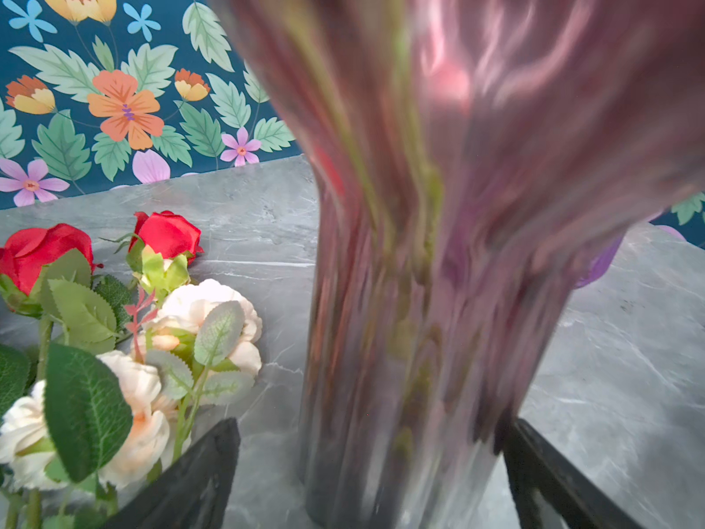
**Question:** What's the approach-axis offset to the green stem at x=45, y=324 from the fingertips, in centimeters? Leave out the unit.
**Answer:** 10.1

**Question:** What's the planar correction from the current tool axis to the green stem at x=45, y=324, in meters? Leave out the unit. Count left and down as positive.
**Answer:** [+0.217, +0.031]

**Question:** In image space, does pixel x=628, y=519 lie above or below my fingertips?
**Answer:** below

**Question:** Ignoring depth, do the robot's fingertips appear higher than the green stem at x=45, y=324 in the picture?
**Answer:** no

